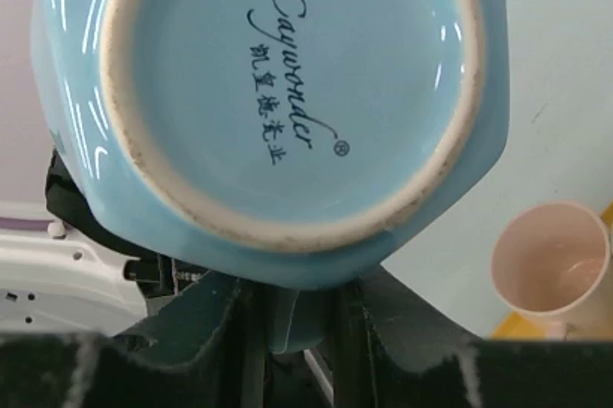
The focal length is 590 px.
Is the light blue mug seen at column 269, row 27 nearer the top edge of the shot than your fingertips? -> Yes.
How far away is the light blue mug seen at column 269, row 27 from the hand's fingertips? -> Something like 0.071 metres.
